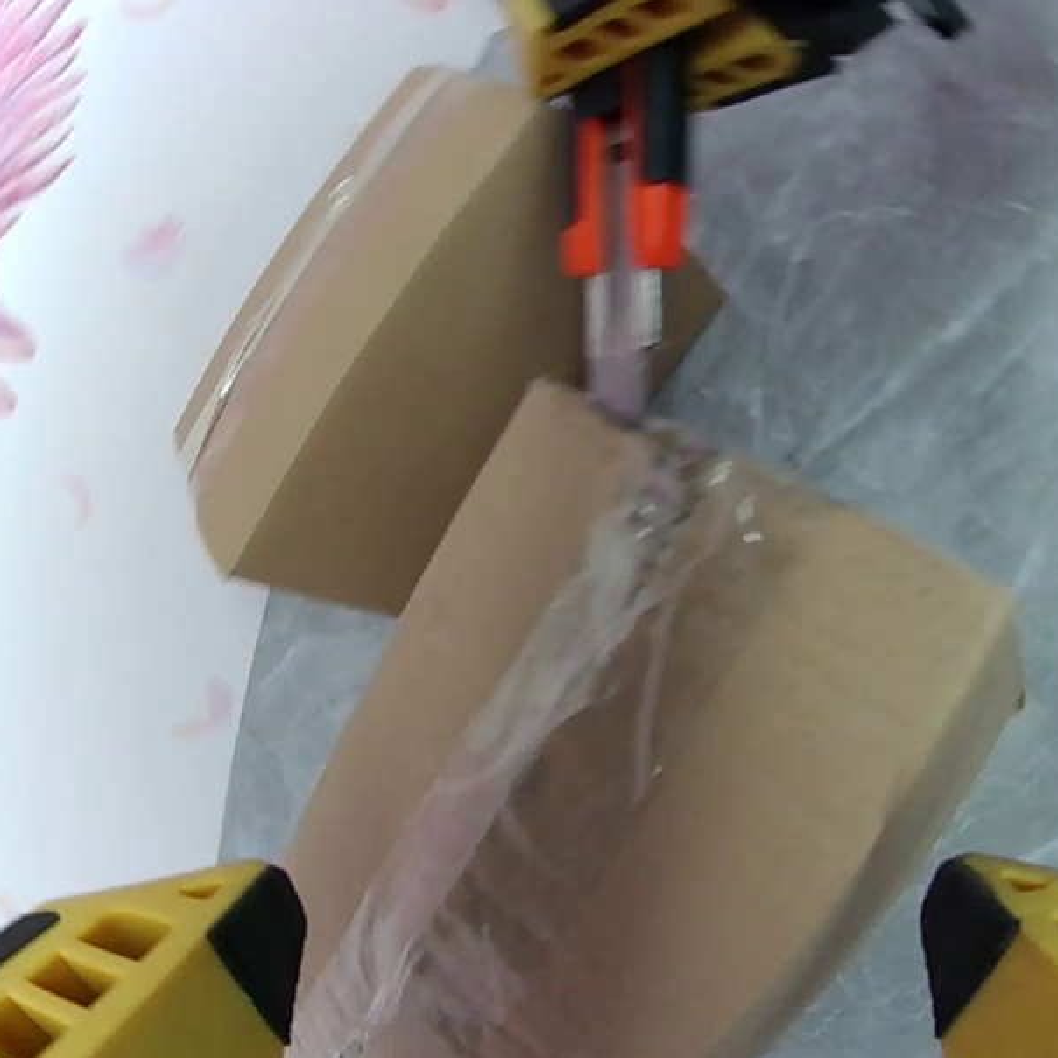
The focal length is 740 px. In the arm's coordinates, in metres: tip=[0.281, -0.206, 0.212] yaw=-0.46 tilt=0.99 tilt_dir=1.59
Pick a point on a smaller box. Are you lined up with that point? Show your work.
Smaller box: at (379, 358)
Going straight down, the gripper lands at: (762, 878)
Gap right in the image ≈ -0.145 m
Gap up in the image ≈ 0.174 m
Image right, in the arm's axes = (cos(yaw), sin(yaw)) = (cos(-0.46), sin(-0.46)) = (0.896, -0.444)
Image up, in the arm's axes = (-sin(yaw), cos(yaw)) = (0.444, 0.896)
Move = gap right × image right + gap up × image up = -0.145 × (0.896, -0.444) + 0.174 × (0.444, 0.896) = (-0.053, 0.220) m
Target = tip + move = (0.281, -0.206) + (-0.053, 0.220) = (0.228, 0.014) m
Length of the move = √((-0.053)² + 0.220²) = 0.226 m
Lined up (within 0.02 m)? 0.226 ≥ 0.02, so no
